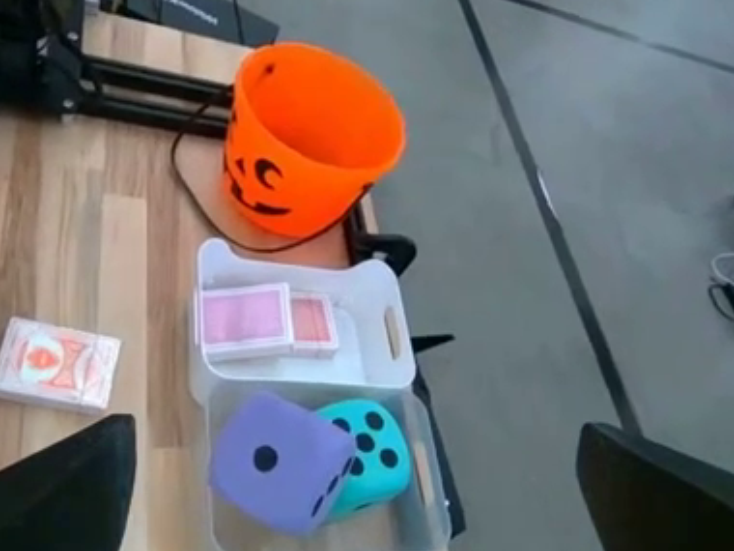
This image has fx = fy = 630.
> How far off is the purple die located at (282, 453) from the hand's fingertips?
roughly 31.9 centimeters
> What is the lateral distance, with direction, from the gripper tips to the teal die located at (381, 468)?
5.3 centimeters to the right
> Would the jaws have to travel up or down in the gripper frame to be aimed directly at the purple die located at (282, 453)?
down
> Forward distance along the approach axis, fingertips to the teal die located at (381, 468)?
roughly 33.7 centimeters
